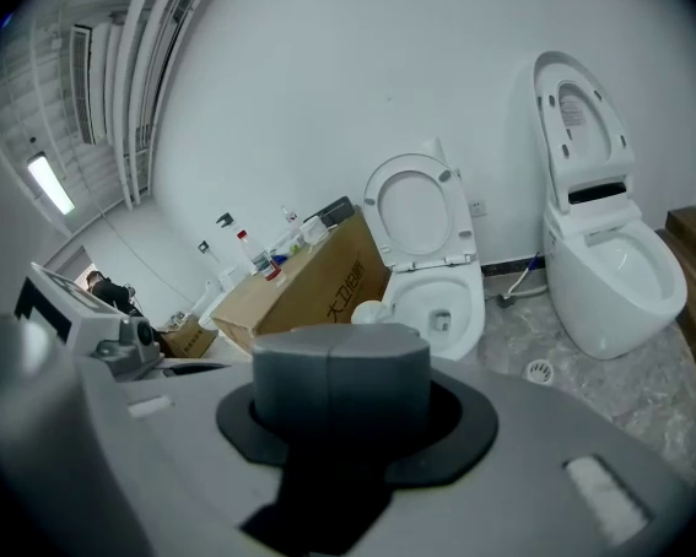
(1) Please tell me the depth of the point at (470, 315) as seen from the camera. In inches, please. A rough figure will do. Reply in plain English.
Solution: Along the camera's viewing axis, the point at (470, 315) is 18 inches out.
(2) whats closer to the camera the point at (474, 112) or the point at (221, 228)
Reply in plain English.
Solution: Of the two, the point at (474, 112) and the point at (221, 228), the one nearest the camera is the point at (474, 112).
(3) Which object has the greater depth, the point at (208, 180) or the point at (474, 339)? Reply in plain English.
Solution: Out of the point at (208, 180) and the point at (474, 339), the one further from the camera is the point at (208, 180).
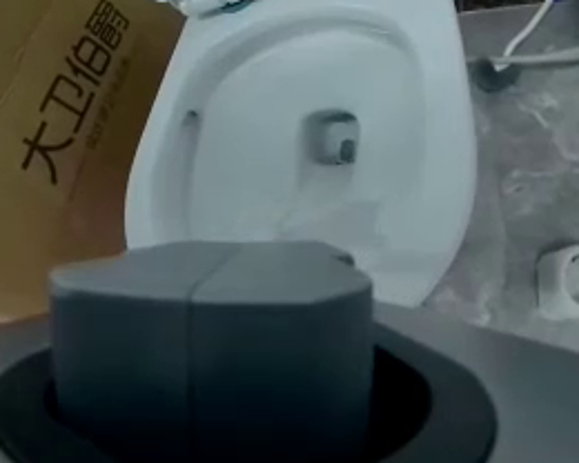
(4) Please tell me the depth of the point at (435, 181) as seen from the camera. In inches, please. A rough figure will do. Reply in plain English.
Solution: Along the camera's viewing axis, the point at (435, 181) is 9 inches out.
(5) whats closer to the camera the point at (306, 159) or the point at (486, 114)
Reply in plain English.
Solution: Of the two, the point at (306, 159) and the point at (486, 114), the one nearest the camera is the point at (306, 159).
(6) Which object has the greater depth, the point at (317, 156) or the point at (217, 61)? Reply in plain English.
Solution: Out of the point at (317, 156) and the point at (217, 61), the one further from the camera is the point at (317, 156).
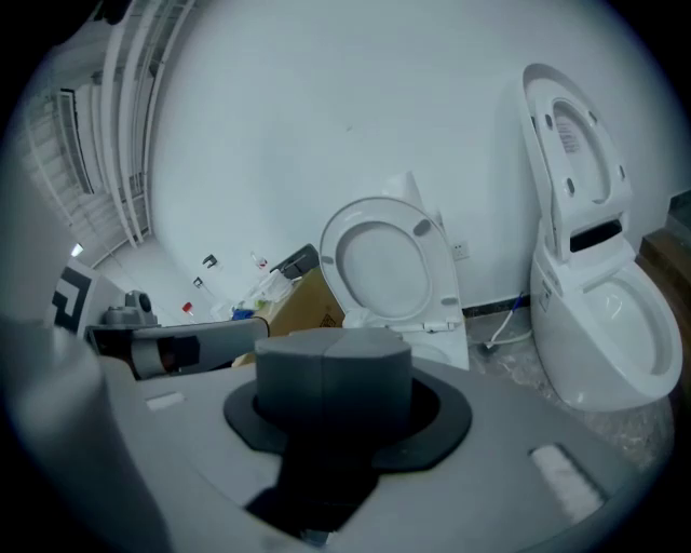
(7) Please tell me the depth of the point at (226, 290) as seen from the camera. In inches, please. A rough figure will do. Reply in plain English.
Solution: Along the camera's viewing axis, the point at (226, 290) is 66 inches out.
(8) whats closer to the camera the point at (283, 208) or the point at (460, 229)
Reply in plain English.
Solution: Of the two, the point at (283, 208) and the point at (460, 229), the one nearest the camera is the point at (460, 229).
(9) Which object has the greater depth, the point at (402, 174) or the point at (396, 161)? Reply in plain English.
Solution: Out of the point at (402, 174) and the point at (396, 161), the one further from the camera is the point at (396, 161).
